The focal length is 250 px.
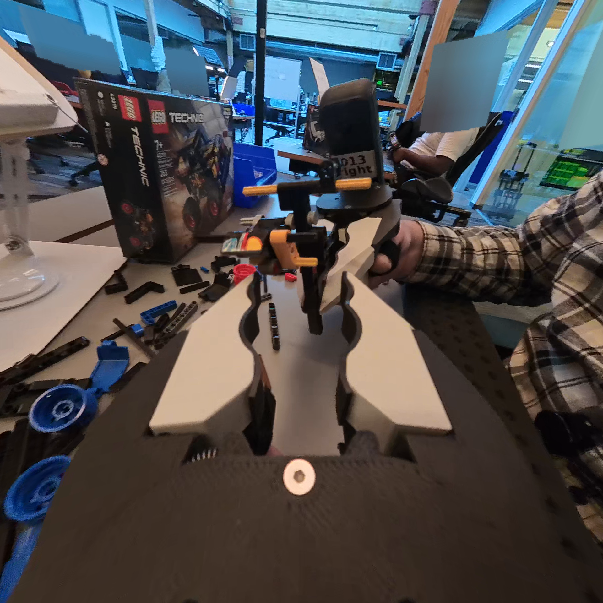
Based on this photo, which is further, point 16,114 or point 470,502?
point 16,114

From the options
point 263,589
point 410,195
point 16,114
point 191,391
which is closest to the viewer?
point 263,589

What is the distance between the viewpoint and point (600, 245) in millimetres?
225

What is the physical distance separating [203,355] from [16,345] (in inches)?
10.62

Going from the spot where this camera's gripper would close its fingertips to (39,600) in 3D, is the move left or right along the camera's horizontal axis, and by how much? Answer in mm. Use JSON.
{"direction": "left", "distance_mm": 40}

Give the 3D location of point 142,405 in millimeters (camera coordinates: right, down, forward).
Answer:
(-42, 27, 67)

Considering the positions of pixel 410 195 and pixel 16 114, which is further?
pixel 410 195

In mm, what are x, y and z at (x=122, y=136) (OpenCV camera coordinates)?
(-192, -177, 272)

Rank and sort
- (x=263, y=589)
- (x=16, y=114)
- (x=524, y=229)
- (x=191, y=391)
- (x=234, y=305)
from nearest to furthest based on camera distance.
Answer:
1. (x=263, y=589)
2. (x=191, y=391)
3. (x=234, y=305)
4. (x=16, y=114)
5. (x=524, y=229)

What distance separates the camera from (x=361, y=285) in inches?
4.66

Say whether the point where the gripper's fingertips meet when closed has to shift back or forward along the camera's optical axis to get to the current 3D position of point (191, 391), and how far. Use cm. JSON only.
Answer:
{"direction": "back", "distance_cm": 8.2}

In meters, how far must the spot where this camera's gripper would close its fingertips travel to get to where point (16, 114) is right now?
0.306

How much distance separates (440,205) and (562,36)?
159.55 inches

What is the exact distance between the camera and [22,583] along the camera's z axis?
0.133ft

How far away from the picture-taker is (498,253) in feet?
1.065

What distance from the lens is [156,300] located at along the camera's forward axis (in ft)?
1.003

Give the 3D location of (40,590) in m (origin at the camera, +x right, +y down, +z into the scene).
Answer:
(-0.041, 0.045, 0.040)

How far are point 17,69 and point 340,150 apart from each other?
343 mm

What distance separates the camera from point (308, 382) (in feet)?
0.795

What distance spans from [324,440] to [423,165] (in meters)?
1.955

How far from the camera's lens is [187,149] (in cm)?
34.3

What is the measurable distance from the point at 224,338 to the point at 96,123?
1.078 ft

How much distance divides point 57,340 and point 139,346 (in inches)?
2.98

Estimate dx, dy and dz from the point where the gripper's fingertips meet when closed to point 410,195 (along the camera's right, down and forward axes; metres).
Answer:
(0.263, -0.240, 0.457)

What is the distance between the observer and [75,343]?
9.15 inches

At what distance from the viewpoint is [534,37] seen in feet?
11.015
